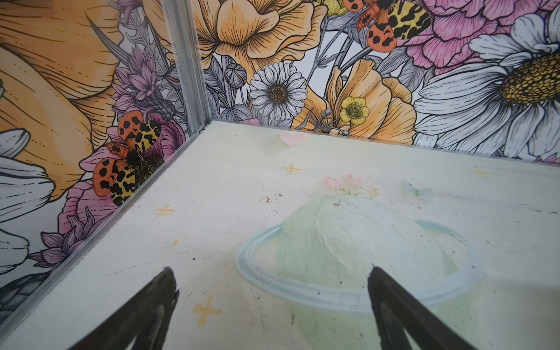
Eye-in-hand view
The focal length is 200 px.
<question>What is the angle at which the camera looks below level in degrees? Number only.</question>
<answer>40</answer>
